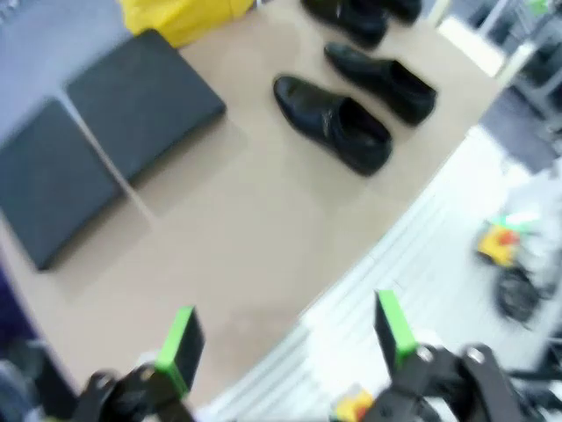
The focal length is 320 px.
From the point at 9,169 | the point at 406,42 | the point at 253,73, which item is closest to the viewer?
the point at 9,169

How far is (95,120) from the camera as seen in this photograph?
46.6cm

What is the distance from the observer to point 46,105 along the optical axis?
0.446 m

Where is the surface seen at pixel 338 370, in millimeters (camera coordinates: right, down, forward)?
(115, 315, 594)

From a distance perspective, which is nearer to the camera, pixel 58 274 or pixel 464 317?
pixel 58 274

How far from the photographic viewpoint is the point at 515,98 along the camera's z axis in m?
1.845

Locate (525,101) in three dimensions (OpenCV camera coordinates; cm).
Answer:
(189.6, -89.0, 185.0)

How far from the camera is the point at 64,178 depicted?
1.450ft

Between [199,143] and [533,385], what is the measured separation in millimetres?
1022

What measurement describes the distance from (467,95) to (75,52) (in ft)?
7.231

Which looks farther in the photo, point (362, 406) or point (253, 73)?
point (253, 73)

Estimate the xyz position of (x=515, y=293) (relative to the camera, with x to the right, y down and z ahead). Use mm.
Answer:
(582, 193, 631)

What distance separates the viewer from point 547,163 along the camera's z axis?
5.573 ft

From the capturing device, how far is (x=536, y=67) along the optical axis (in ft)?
5.676

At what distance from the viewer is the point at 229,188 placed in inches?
21.41

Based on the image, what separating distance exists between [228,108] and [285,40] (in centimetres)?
23.6

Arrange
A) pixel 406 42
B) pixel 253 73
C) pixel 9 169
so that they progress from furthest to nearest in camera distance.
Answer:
pixel 406 42 → pixel 253 73 → pixel 9 169

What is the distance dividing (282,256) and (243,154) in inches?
7.70

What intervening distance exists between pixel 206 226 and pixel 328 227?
205 millimetres

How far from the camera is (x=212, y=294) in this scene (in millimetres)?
489

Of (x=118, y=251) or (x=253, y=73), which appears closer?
(x=118, y=251)

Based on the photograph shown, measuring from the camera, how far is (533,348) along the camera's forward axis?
61.1 centimetres

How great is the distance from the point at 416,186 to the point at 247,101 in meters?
0.368
